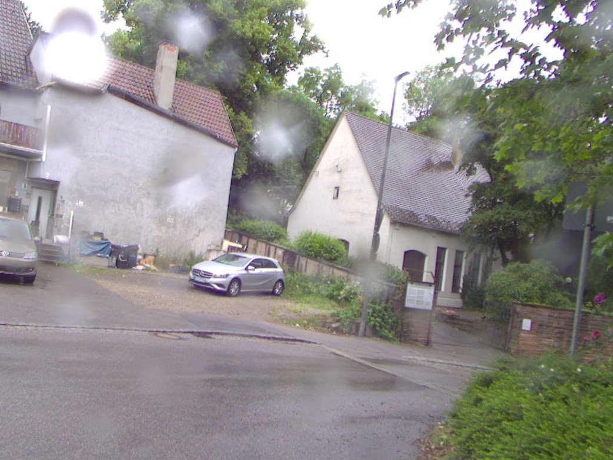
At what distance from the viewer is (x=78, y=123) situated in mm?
24067

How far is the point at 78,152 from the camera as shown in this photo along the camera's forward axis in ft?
79.1

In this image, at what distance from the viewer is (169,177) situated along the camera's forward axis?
26.7 metres

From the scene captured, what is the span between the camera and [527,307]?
2177 centimetres

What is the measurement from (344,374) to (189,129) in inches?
763

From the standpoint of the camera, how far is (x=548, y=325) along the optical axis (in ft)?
72.8

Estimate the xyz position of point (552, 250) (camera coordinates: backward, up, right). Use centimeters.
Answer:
(-3523, -120, 1367)

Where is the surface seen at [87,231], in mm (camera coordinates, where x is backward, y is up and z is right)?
(-24448, -44, -9547)

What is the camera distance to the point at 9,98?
76.4 ft

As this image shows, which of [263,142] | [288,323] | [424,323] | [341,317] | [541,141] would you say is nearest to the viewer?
[541,141]

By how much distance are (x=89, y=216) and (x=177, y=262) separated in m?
4.60

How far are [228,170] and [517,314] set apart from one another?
562 inches

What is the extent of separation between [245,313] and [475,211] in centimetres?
1813

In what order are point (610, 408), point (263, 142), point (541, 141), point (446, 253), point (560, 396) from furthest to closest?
point (263, 142) > point (446, 253) > point (541, 141) > point (560, 396) > point (610, 408)

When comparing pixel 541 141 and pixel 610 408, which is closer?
pixel 610 408

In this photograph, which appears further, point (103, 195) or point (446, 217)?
point (446, 217)

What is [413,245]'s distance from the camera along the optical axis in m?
32.3

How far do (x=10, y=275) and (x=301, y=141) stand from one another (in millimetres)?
49612

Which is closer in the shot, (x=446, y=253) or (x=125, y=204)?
(x=125, y=204)

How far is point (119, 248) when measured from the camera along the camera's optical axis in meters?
24.6

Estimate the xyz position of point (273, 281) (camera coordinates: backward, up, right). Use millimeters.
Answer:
(-21693, -1855, -1258)

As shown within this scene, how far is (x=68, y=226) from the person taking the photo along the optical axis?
24.0m

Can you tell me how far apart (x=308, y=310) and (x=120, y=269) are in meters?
8.74
